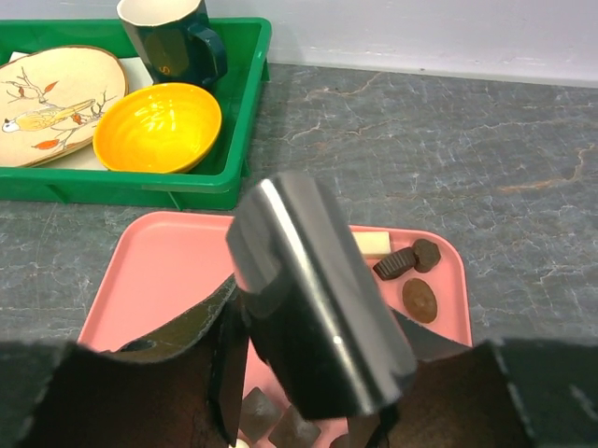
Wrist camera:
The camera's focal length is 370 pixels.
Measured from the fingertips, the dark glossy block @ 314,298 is 8.3 cm away.
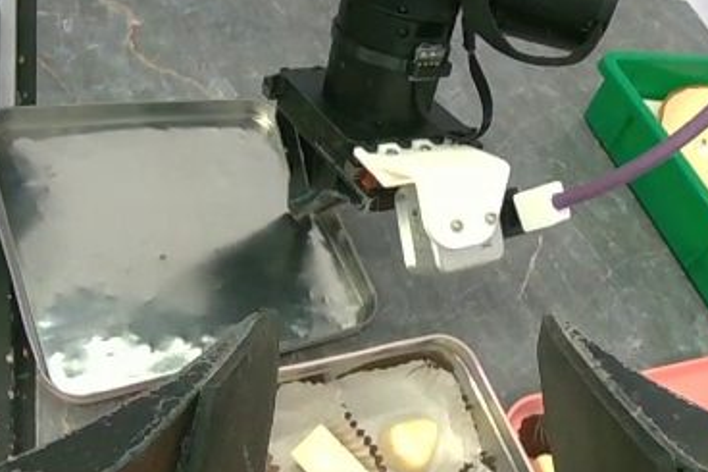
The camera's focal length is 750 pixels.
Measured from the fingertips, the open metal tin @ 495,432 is 25.3 cm away.
